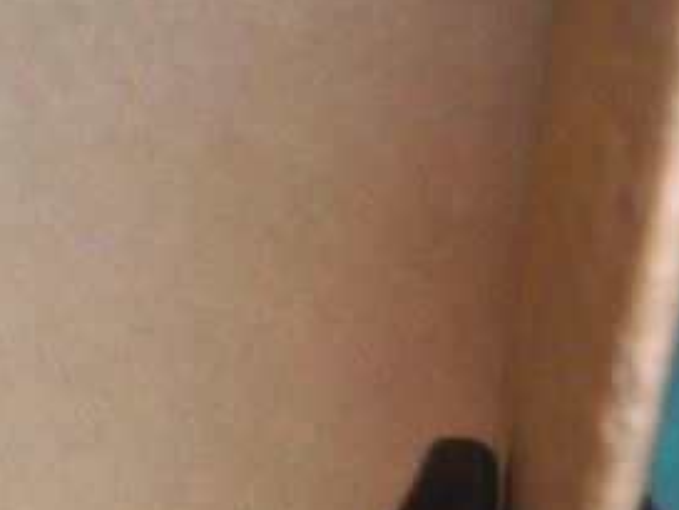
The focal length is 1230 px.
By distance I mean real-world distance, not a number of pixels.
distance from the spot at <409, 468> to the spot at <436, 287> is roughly 2.8 centimetres
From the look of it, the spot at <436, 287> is 17.4 centimetres from the camera.
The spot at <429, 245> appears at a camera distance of 17.3 centimetres.
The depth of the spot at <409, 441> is 18.0 centimetres.
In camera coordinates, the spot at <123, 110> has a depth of 17.8 centimetres.
